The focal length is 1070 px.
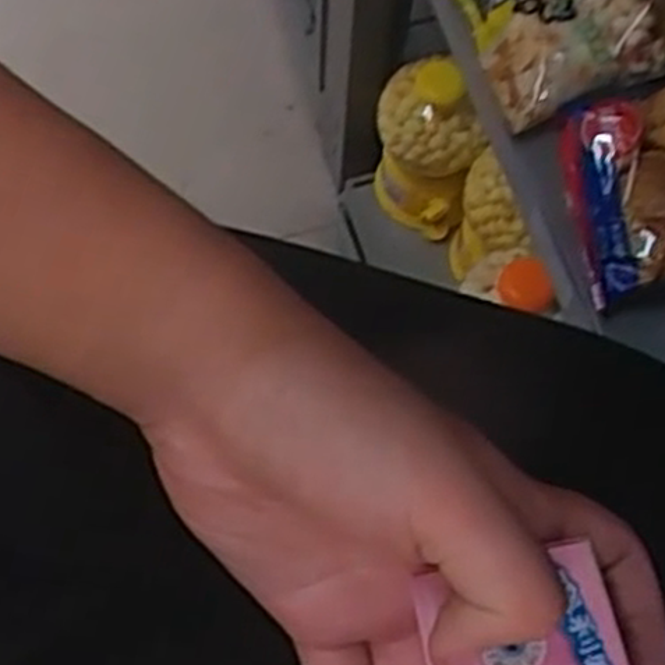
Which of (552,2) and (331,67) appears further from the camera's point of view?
(331,67)

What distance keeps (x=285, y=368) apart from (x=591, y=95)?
1.225 feet

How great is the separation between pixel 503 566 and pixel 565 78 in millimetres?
387

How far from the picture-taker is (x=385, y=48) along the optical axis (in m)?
0.874

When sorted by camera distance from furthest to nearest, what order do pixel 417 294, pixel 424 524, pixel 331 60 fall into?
pixel 331 60 → pixel 417 294 → pixel 424 524

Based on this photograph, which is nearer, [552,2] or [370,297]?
[370,297]

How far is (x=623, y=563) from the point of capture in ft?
1.002

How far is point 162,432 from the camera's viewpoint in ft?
0.936

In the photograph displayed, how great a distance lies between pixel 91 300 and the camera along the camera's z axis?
278mm

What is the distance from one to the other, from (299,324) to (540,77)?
35.5cm

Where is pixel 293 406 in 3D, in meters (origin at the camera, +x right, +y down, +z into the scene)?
(-0.010, 0.018, 0.259)

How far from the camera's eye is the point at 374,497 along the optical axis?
24.9cm

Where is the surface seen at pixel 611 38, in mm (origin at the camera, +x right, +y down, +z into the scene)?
(148, -156, 571)

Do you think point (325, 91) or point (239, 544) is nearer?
point (239, 544)

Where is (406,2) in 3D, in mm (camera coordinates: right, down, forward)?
(57, -254, 821)

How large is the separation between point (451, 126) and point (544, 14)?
17.9 cm

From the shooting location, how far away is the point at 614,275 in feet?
1.769

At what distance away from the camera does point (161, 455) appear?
289 mm

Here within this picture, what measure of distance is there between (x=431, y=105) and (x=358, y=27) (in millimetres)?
167

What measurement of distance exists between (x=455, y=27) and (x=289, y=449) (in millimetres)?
433

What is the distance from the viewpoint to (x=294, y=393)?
260 millimetres

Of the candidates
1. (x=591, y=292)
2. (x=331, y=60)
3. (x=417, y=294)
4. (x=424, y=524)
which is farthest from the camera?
(x=331, y=60)

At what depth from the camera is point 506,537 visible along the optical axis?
9.92 inches
